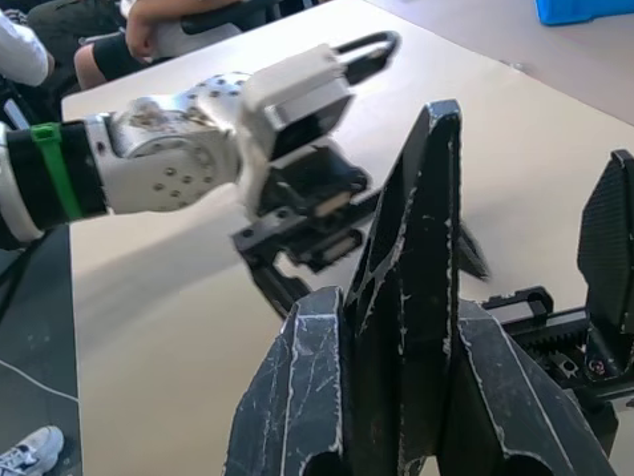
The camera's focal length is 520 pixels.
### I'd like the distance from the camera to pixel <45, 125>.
29.4 centimetres

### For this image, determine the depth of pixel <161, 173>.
29.7 centimetres

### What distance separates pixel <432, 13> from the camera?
59.2 centimetres

